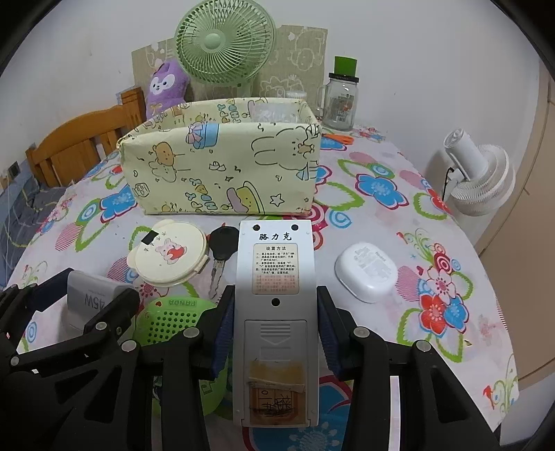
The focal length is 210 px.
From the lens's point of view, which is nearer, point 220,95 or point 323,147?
point 323,147

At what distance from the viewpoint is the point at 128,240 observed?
0.196 metres

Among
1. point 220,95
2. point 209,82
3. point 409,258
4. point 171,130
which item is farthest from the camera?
point 220,95

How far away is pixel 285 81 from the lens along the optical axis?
0.482 m

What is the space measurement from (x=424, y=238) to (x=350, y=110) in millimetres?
357

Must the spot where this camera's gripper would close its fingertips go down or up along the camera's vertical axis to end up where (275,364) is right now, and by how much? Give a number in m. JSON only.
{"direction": "down", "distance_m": 0.023}

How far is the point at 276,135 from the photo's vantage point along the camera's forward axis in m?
0.154

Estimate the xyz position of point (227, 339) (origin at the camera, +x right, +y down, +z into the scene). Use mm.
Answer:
(-22, 46, 88)

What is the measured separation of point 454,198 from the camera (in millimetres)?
505

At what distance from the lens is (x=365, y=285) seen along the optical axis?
14.6 centimetres

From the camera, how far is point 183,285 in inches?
6.36

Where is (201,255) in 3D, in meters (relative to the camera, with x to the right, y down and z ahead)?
(-0.063, 0.015, 0.173)

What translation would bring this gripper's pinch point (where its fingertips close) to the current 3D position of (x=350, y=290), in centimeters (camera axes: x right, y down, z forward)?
(5.8, 0.5, 2.9)

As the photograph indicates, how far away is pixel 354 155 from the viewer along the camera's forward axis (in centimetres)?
34.1

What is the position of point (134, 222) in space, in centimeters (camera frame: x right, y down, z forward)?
(-16.8, -1.8, 21.5)

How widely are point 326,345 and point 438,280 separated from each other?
161 mm

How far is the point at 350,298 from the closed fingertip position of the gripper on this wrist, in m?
0.066

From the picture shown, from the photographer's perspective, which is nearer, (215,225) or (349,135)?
(215,225)

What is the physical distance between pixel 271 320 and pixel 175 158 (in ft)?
0.503

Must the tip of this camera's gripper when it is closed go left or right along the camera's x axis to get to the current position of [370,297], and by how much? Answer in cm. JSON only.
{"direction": "right", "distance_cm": 7.1}

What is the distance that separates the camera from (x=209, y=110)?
260 millimetres

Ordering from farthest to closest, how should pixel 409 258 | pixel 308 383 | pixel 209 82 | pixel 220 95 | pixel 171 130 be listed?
pixel 220 95, pixel 209 82, pixel 409 258, pixel 171 130, pixel 308 383

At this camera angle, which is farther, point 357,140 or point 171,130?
point 357,140

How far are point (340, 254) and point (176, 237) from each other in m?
0.153

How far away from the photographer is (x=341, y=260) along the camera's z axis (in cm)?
16.5

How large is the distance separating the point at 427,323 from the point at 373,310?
0.055 metres

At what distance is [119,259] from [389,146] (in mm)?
530
